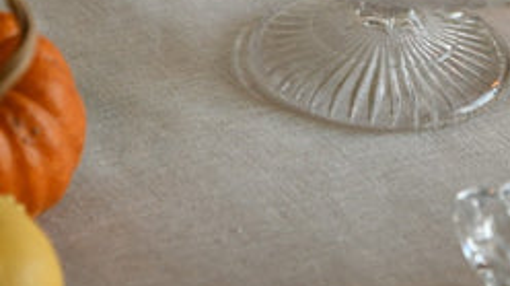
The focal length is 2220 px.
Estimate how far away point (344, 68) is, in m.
0.842
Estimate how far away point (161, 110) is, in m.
0.822
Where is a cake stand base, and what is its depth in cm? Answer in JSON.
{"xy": [373, 64], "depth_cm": 84.2}
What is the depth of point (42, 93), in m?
0.742
